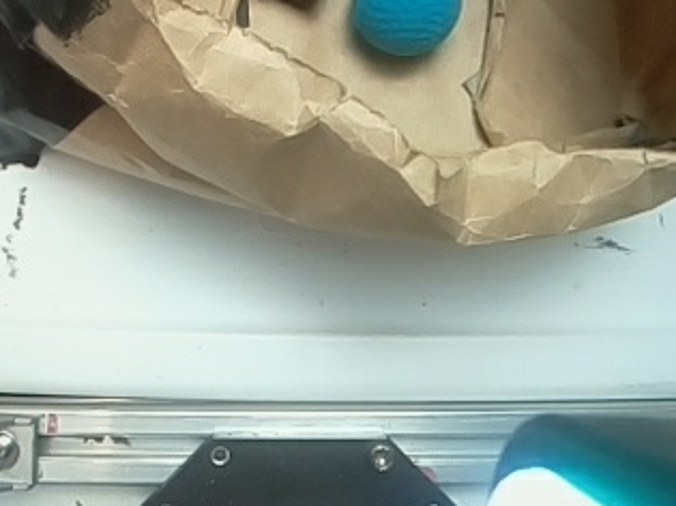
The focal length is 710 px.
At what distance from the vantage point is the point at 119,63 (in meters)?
0.188

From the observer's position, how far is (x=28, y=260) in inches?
11.07

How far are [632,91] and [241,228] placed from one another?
0.169 metres

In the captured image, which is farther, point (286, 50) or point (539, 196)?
point (286, 50)

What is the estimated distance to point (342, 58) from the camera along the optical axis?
0.993 feet

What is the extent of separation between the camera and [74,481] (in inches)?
11.15

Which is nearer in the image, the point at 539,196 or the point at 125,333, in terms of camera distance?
the point at 539,196

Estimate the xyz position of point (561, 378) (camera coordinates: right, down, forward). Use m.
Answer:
(0.093, 0.052, 0.315)

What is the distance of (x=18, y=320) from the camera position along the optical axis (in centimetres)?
28.0

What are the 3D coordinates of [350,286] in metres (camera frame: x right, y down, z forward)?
(0.006, 0.014, 0.302)

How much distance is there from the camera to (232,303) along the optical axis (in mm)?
294

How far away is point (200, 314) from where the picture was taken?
0.958 feet

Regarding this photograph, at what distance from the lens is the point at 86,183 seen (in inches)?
11.25

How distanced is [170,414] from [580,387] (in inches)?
6.76

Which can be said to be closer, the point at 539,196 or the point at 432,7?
the point at 539,196

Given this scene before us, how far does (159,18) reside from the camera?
0.594 feet

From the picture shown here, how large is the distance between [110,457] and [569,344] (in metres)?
0.198

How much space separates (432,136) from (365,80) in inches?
1.43

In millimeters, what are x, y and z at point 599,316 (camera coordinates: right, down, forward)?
(110, 27, 318)

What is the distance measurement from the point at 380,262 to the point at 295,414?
0.239 feet

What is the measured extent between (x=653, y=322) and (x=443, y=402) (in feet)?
0.315
